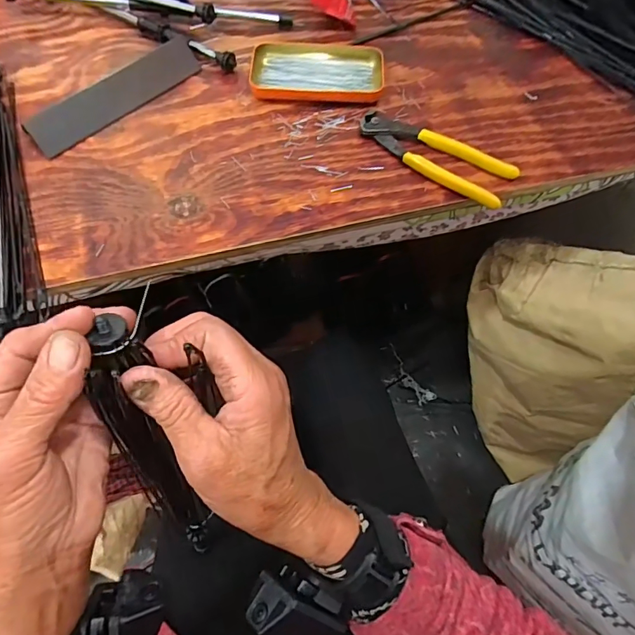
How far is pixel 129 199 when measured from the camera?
441 mm

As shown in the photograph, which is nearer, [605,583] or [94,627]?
[94,627]

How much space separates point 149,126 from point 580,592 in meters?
0.842

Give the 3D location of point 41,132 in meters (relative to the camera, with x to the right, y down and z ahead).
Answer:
(-0.277, -0.186, 0.456)

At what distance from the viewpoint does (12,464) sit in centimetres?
19.4

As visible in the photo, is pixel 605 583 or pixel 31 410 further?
pixel 605 583

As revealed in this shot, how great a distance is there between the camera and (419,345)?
1.167m

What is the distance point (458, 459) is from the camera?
1106 mm

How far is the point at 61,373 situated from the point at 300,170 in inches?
12.99

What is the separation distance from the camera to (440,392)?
3.811 ft

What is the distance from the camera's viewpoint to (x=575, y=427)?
0.818 m

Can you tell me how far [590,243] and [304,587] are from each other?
93.6 centimetres

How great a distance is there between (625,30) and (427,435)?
86.7 centimetres

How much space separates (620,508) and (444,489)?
0.586m

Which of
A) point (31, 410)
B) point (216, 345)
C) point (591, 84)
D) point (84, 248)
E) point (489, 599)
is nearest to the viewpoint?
point (31, 410)

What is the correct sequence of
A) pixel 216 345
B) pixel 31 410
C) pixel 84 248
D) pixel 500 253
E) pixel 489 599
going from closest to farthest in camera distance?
pixel 31 410, pixel 216 345, pixel 489 599, pixel 84 248, pixel 500 253

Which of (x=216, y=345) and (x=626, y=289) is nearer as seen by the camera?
(x=216, y=345)

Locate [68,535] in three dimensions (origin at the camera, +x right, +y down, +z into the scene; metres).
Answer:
(-0.125, 0.109, 0.227)

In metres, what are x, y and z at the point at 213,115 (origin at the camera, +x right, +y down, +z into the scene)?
(-0.113, -0.220, 0.496)

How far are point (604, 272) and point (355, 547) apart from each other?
22.30 inches

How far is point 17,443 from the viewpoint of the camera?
19.4 centimetres

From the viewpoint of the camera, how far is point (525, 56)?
0.571 m

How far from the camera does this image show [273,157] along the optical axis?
1.546ft
